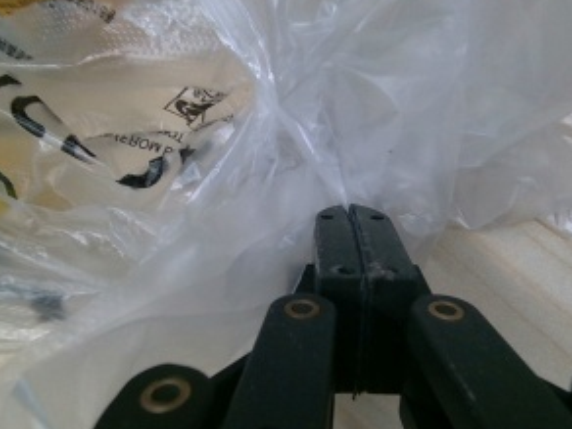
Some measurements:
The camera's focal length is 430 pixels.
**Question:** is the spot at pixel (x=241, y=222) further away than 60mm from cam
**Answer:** Yes.

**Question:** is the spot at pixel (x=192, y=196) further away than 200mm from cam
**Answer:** No.

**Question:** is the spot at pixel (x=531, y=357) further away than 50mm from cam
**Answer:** Yes.

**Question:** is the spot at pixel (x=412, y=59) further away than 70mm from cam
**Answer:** Yes.

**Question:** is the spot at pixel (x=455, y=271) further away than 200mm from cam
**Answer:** No.

